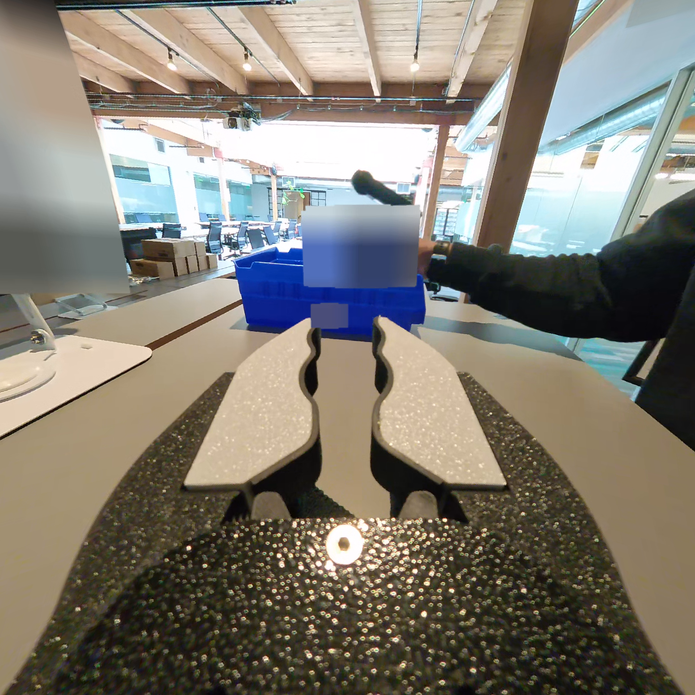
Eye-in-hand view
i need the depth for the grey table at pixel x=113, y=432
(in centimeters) 24.0
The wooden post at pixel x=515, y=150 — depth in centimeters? 144.4
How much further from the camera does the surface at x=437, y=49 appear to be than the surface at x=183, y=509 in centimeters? 382.5
